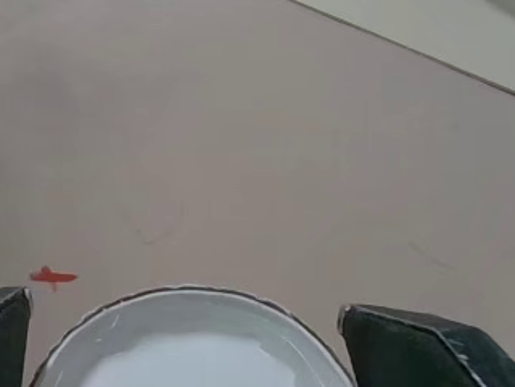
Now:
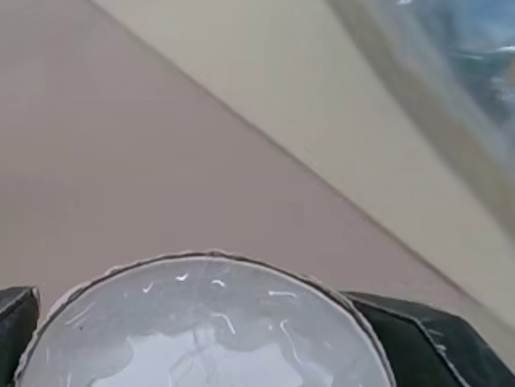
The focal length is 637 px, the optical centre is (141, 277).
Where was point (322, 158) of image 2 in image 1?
[386, 25]
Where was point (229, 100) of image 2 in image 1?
out of view
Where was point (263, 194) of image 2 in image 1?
[337, 59]
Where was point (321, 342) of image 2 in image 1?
moved
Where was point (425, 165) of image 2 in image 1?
[488, 18]
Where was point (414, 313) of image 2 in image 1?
on the gripper
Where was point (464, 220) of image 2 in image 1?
out of view
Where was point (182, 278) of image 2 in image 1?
moved
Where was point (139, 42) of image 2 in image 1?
out of view
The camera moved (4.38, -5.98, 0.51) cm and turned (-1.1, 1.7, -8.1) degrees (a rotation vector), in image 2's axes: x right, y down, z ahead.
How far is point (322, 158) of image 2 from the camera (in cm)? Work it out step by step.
Same point in image 1: (386, 25)
Lens distortion: small
Without the rotation = (386, 25) rotated by (1.1, -1.7, 8.1) degrees = (400, 50)
Parallax in y = 50 - 158 = -108 px
Pixels from centre = 50 - 277 = -227 px
Depth = (focal length * move down - pixels from centre * move ahead) / parallax = (637 * (-5.98) - (-227) * 0.51) / (-108) = (-3809.26 - (-115.77)) / (-108) = -3693.49 / (-108) = 34.2 cm
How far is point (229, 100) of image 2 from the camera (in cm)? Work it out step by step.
Same point in image 1: out of view, so can't triangulate
Estimated depth: about 36.1 cm
